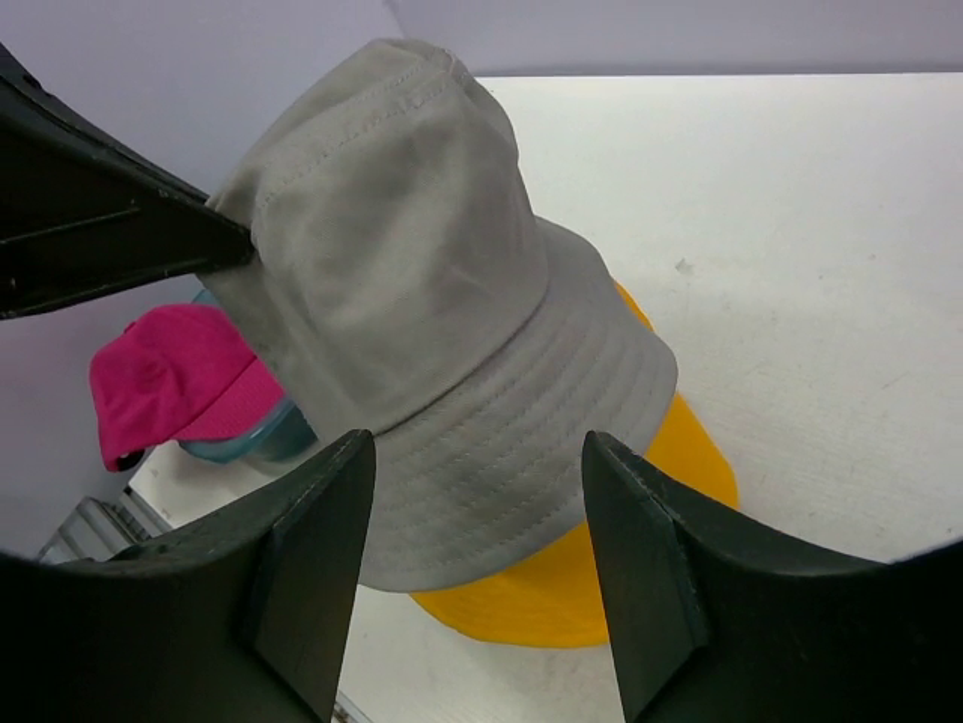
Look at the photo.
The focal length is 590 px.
how far sideways is the grey hat from the tool tip
Reply in plain English.
Compared with the fingertips, the grey hat sits off to the side by 1.2 centimetres left.
Work out how far the grey hat is from the camera's viewpoint. Reply in plain English.
Seen from the camera, the grey hat lies at a depth of 17.3 centimetres.
